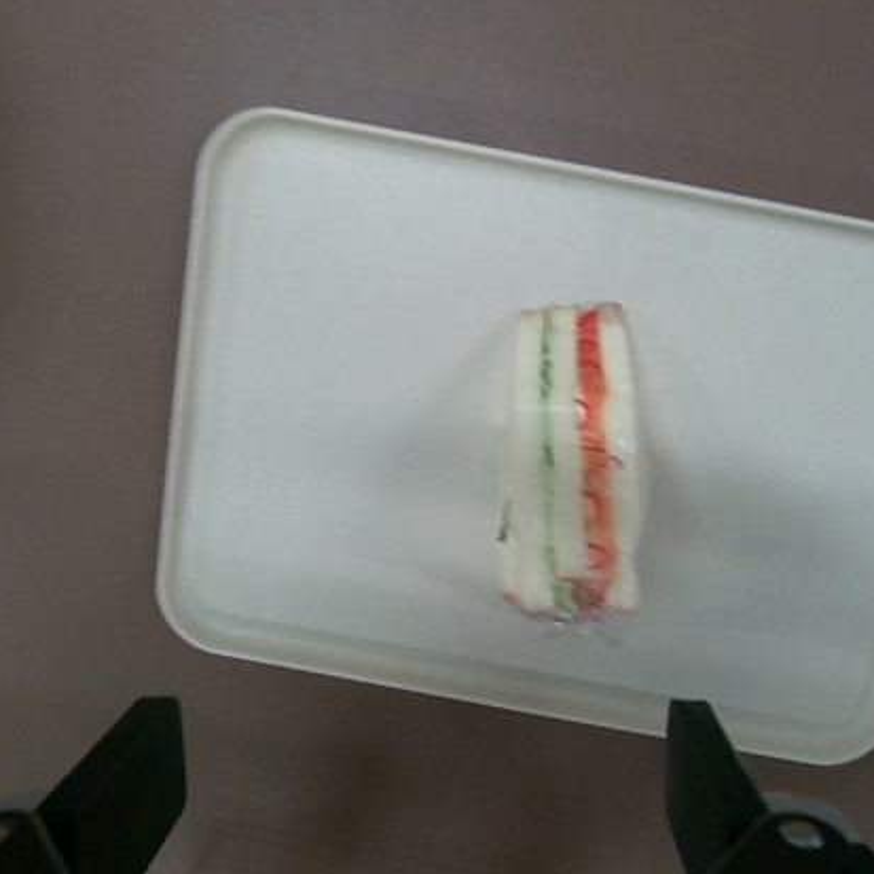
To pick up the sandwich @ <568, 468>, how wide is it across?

5.8 cm

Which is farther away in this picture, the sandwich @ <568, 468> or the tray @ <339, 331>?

The tray

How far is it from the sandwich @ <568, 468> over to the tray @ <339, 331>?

13.3 cm

